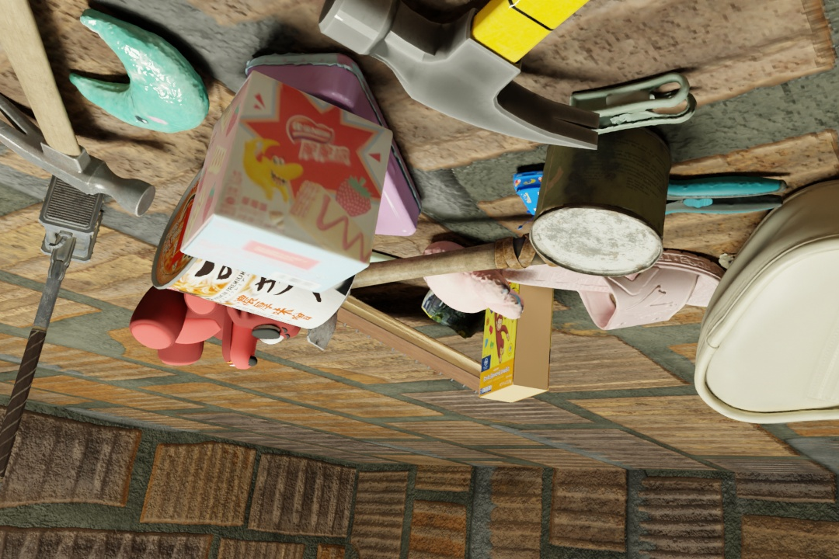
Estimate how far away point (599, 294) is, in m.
0.668
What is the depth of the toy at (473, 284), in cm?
69.9
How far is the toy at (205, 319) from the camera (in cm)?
83.3
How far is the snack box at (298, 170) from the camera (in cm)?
43.4
